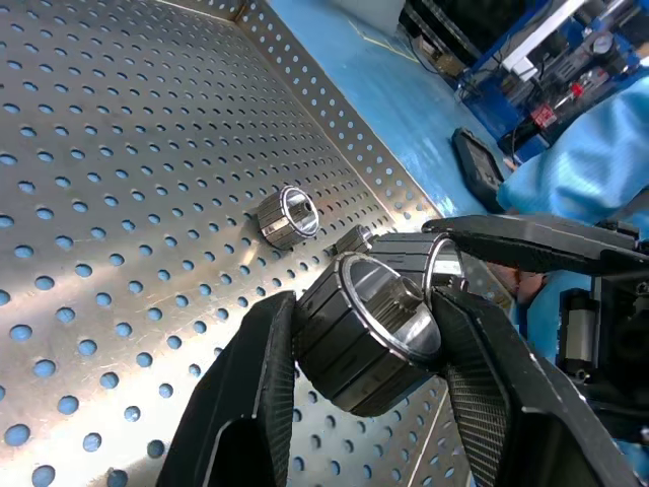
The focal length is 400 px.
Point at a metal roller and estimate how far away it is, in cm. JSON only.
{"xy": [366, 337], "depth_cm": 7.9}
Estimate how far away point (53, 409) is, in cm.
12.9
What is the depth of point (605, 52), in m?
1.082
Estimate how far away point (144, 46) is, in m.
0.281
